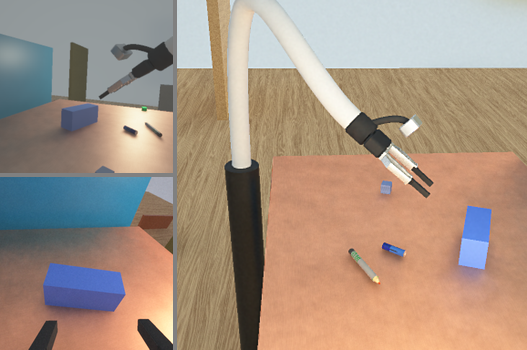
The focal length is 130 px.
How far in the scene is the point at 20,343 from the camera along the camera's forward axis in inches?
7.52

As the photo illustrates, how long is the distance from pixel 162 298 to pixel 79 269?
21.2 centimetres

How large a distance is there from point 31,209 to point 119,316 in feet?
1.39

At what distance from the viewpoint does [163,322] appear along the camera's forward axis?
25.5cm

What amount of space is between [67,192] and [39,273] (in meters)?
0.30

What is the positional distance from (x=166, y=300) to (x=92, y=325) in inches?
7.50

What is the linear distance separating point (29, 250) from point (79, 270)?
0.18 metres

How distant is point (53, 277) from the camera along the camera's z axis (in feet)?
0.69

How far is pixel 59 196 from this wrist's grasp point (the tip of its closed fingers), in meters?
0.44

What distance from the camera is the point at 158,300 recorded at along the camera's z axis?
0.29 meters

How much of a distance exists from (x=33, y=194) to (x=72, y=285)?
1.160ft

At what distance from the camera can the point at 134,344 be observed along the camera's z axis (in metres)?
0.22

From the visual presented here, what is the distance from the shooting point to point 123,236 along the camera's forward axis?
0.48m

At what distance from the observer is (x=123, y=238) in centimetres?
47.3

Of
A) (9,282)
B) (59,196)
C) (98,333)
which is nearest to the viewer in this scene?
(98,333)

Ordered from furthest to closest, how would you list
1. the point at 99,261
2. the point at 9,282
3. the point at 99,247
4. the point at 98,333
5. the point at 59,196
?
the point at 59,196 → the point at 99,247 → the point at 99,261 → the point at 9,282 → the point at 98,333

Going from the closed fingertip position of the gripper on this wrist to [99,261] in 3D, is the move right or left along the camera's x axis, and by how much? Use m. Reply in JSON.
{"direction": "right", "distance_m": 0.026}

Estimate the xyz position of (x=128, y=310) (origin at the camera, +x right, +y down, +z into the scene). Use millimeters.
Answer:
(87, 97, 261)

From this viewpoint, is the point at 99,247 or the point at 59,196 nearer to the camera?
the point at 99,247

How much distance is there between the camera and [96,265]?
1.123 ft

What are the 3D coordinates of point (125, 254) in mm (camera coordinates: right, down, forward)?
(122, -29, 402)

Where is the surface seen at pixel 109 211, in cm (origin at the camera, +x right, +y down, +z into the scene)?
(10.0, -22.1, 54.6)

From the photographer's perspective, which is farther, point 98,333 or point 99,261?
point 99,261

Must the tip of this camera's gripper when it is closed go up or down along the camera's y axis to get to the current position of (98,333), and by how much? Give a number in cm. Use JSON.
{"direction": "down", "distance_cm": 6.8}

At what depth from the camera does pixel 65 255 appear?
0.35 metres

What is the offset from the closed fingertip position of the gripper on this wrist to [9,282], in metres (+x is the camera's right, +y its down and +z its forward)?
(-0.168, -0.014, 0.151)
